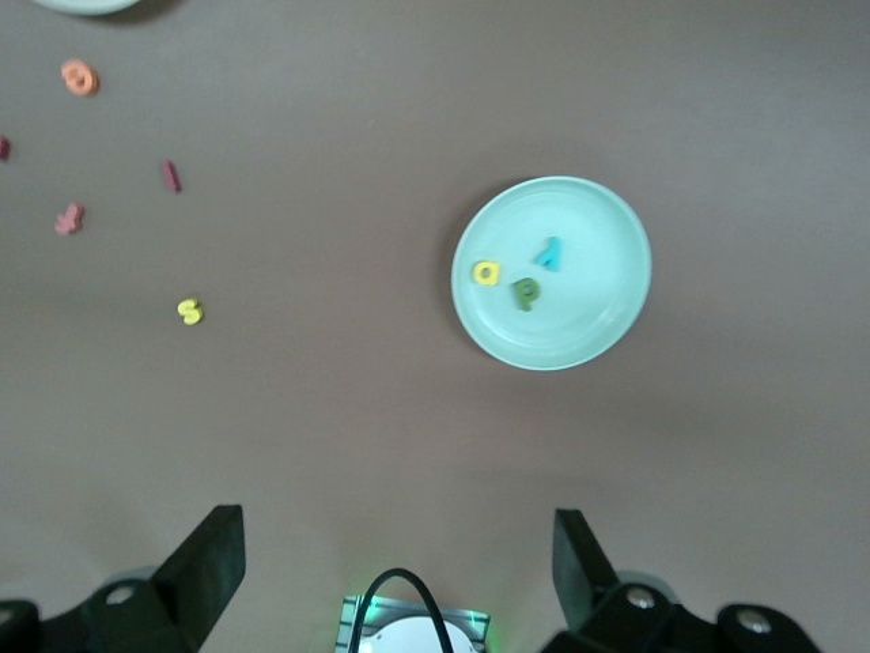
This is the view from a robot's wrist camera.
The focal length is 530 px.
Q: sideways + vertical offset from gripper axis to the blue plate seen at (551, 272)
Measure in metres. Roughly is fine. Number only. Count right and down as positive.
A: [+0.13, -0.07]
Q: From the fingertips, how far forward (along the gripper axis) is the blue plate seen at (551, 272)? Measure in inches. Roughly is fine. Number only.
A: 15
